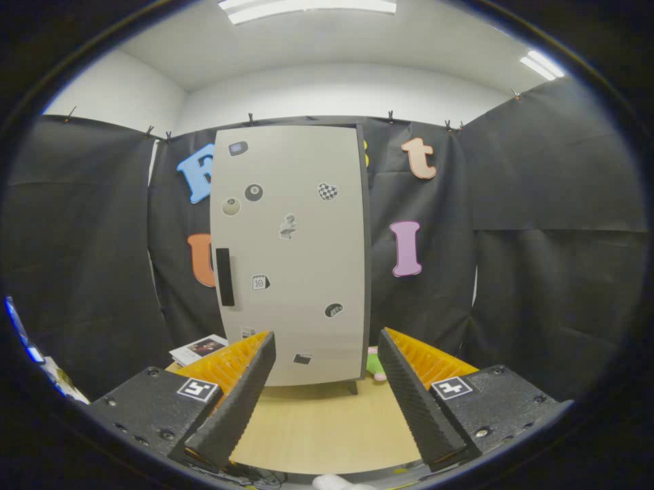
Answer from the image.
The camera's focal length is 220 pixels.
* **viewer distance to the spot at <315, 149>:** 384 mm.
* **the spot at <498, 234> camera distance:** 784 mm.
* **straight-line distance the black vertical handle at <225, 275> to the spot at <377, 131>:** 1058 mm.
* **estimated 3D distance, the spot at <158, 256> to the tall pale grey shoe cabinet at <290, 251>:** 970 mm.
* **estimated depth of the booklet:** 668 mm.
